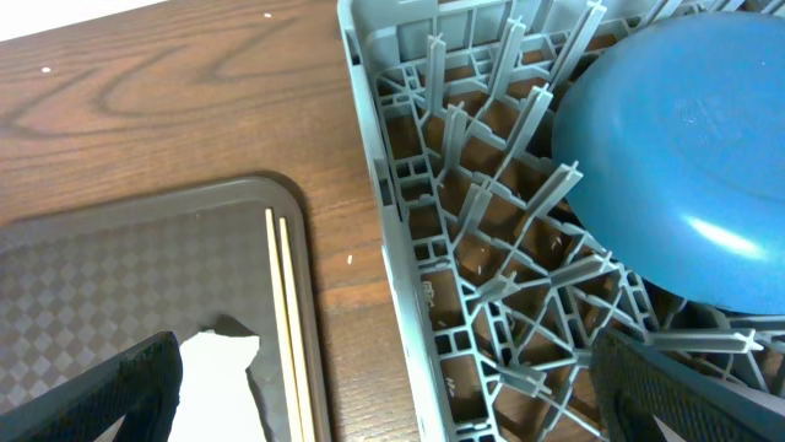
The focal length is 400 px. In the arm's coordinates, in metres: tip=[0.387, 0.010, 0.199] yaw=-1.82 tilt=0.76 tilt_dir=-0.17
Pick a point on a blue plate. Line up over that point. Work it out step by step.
Blue plate: pixel (669, 124)
Spot straight below the gripper: (406, 359)
Offset right in the image ≈ 0.147 m
Offset up in the image ≈ 0.123 m
Image right, in the arm's axes = (cos(yaw), sin(yaw)) = (cos(-1.82), sin(-1.82)) = (-0.247, -0.969)
Image up, in the arm's axes = (-sin(yaw), cos(yaw)) = (0.969, -0.247)
Move = offset right · image right + offset up · image up = 0.147 · (-0.247, -0.969) + 0.123 · (0.969, -0.247) = (0.083, -0.173) m
Target = tip + move = (0.387, 0.010) + (0.083, -0.173) = (0.470, -0.163) m
Distance to move = √(0.083² + (-0.173)²) = 0.192 m
Already lined up (within 0.02 m)? 0.192 ≥ 0.02, so no
